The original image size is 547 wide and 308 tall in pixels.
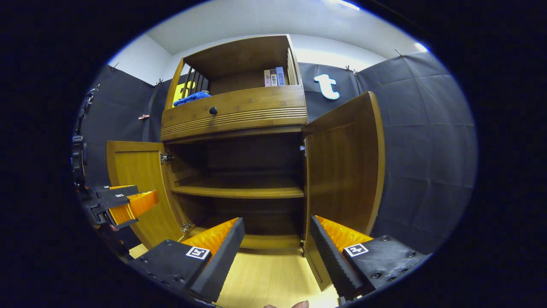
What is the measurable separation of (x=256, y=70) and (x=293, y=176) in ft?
2.71

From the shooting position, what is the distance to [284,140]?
803 millimetres

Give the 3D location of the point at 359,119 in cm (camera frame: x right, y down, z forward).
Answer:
(10.2, -5.1, 13.6)

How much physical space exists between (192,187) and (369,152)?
63.8cm

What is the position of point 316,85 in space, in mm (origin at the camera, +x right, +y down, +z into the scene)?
(353, -675, 951)

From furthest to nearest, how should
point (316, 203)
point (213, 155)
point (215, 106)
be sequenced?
point (213, 155) > point (215, 106) > point (316, 203)

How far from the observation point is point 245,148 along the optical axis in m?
0.82

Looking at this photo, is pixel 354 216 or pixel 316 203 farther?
pixel 316 203

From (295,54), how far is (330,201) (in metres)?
0.58

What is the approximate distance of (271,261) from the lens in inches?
17.60

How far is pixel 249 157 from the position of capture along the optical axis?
2.684 feet

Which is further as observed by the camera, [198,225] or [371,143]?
[198,225]

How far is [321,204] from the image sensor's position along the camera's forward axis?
0.29m

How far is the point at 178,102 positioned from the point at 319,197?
68.4 centimetres

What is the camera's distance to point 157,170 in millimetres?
390

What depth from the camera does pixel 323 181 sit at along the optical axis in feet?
0.91

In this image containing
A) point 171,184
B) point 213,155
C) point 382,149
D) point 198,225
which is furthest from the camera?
point 213,155

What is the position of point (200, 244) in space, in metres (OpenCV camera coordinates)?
(-0.063, 0.084, 0.081)

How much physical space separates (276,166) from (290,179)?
191 mm

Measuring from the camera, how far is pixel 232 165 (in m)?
0.82

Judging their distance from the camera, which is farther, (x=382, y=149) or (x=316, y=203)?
(x=316, y=203)

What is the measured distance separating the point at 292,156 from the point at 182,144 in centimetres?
61.8

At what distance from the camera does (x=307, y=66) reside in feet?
3.13
